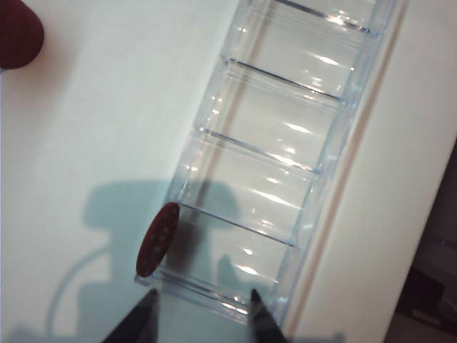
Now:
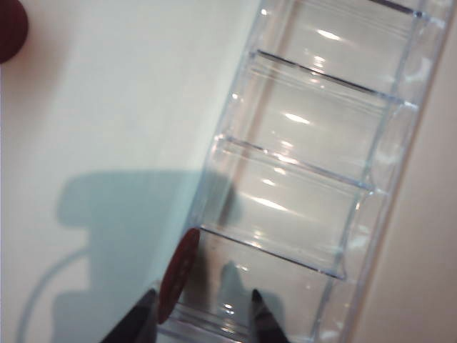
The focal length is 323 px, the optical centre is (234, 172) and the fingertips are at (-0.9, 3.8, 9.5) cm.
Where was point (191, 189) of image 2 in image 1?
[174, 172]
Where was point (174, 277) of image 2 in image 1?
[154, 237]
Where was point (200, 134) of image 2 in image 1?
[183, 126]
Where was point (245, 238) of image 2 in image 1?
[219, 213]
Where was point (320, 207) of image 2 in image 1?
[281, 189]
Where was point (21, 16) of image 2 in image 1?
[38, 28]
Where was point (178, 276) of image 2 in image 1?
[158, 239]
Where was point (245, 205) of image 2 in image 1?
[220, 186]
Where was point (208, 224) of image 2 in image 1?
[188, 200]
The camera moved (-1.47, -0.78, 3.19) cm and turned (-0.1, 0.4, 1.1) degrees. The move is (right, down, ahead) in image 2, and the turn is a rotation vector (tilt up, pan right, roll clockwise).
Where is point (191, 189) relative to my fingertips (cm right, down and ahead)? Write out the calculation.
In image 1: (174, 172)
Lens distortion: small
Corrected for the turn = (174, 172) rotated by (0.1, -0.4, -1.1) degrees = (172, 173)
Disparity in x = 172 - 191 = -19 px
Pixels from centre = 172 - 234 = -62 px
Depth = (focal length * move right - pixels from centre * move ahead) / disparity = (323 * (-1.47) - (-62) * 3.19) / (-19) = (-474.81 - (-197.78)) / (-19) = -277.03 / (-19) = 14.6 cm
Right of the camera = (x - centre x) * depth / focal length = (191 - 234) * 14.6 / 323 = -1.9 cm
Down from the camera = (y - centre y) * depth / focal length = (189 - 172) * 14.6 / 323 = 0.8 cm
Offset = (right, down, depth) - fingertips = (-1.9, 0.8, 14.6) - (-0.9, 3.8, 9.5) = (-1.0, -3.0, 5.1) cm
Between the fingers? no
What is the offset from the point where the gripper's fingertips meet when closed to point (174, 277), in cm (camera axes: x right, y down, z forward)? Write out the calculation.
In image 1: (154, 237)
Lens distortion: small
Corrected for the turn = (154, 237) rotated by (0.1, -0.4, -1.1) degrees = (153, 238)
Disparity in y = 238 - 277 = -39 px
Pixels from centre = 238 - 172 = 66 px
Depth = (focal length * move down - pixels from centre * move ahead) / disparity = (323 * (-0.78) - 66 * 3.19) / (-39) = (-251.94 - 210.54) / (-39) = -462.48 / (-39) = 11.9 cm
Right of the camera = (x - centre x) * depth / focal length = (174 - 234) * 11.9 / 323 = -2.2 cm
Down from the camera = (y - centre y) * depth / focal length = (277 - 172) * 11.9 / 323 = 3.9 cm
Offset = (right, down, depth) - fingertips = (-2.2, 3.9, 11.9) - (-0.9, 3.8, 9.5) = (-1.3, 0.1, 2.4) cm
Between the fingers? no
